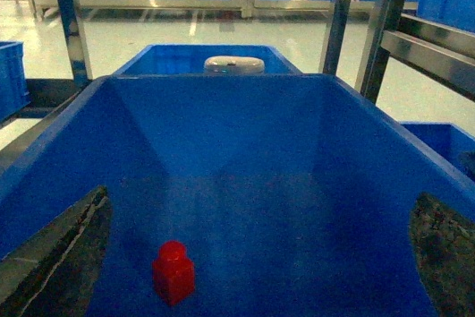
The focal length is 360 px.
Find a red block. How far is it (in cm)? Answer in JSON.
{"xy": [174, 272], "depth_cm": 34.1}
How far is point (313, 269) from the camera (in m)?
0.41
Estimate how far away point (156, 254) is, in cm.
42.4
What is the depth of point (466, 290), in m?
0.08
